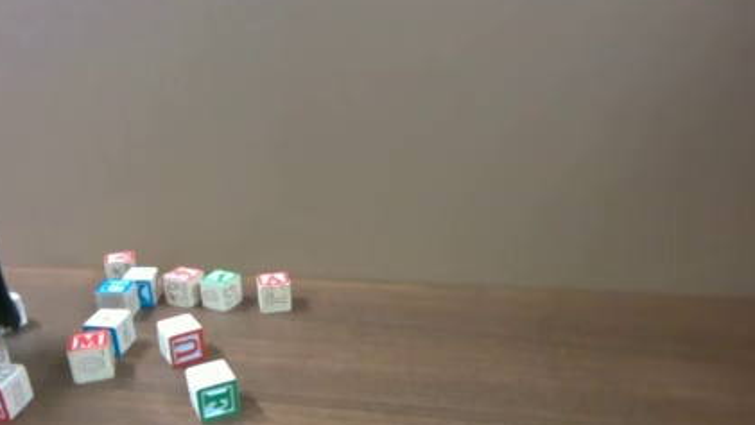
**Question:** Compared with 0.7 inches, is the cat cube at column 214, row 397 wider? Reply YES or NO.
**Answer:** YES.

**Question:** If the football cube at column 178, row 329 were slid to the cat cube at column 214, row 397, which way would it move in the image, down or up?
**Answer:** Down.

